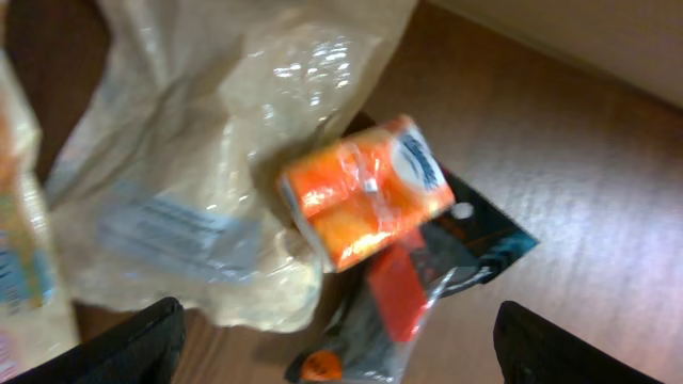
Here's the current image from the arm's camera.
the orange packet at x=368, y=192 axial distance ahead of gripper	6.8 cm
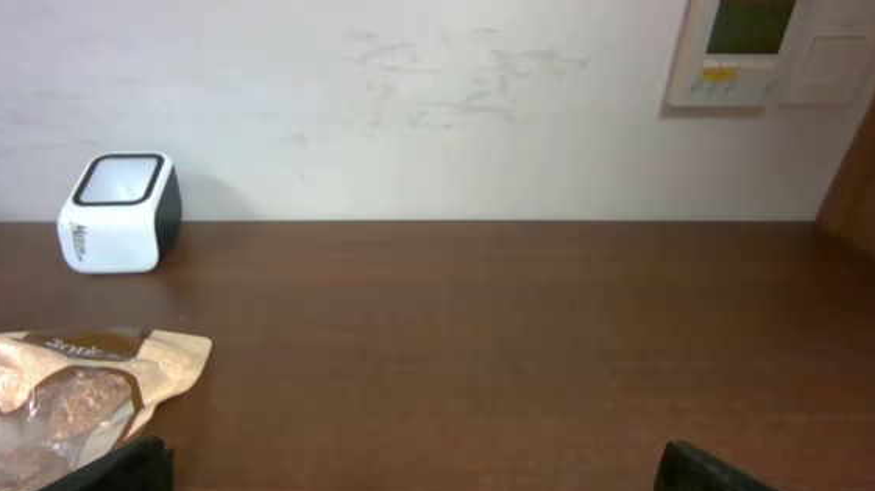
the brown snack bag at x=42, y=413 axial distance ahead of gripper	16.0 cm
